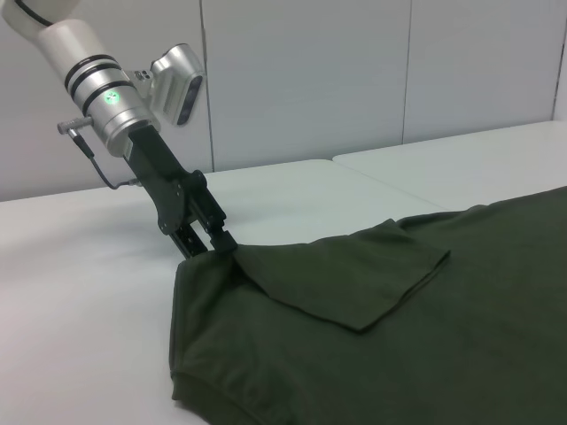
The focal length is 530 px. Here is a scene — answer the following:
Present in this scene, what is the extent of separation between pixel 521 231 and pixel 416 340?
280 millimetres

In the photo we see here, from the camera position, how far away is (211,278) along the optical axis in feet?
1.69

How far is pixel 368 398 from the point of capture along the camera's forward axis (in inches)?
14.21

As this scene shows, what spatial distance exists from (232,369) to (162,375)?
0.06m

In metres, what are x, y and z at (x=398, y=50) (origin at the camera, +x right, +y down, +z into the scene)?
(0.209, -0.313, 1.031)

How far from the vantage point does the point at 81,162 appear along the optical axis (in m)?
0.85

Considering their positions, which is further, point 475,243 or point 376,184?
point 376,184

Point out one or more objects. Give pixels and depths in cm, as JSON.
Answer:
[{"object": "pale panelled wall", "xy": [301, 80], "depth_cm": 96.7}]

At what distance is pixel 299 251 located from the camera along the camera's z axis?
22.83 inches

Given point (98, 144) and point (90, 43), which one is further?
point (98, 144)

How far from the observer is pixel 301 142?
100.9cm

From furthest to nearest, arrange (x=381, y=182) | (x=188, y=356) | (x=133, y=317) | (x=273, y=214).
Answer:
(x=381, y=182), (x=273, y=214), (x=133, y=317), (x=188, y=356)

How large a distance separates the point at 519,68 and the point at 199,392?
106.8 cm

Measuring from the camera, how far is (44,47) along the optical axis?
553 millimetres

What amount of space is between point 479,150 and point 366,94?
0.788 ft

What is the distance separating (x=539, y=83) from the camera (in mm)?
1211

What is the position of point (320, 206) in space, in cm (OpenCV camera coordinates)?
(4.4, -1.0, 75.0)

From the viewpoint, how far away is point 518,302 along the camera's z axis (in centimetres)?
47.9
